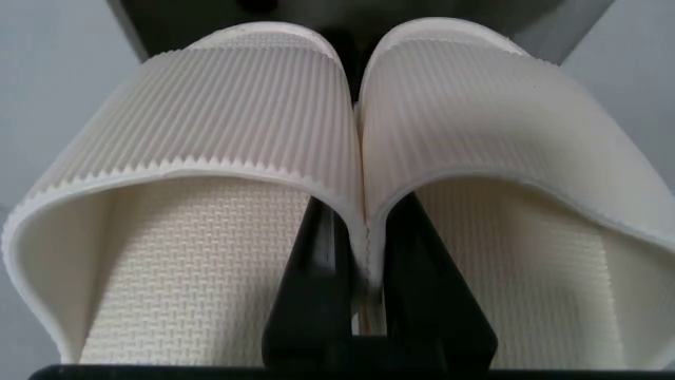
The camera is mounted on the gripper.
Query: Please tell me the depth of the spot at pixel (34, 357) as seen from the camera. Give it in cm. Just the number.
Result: 55.2
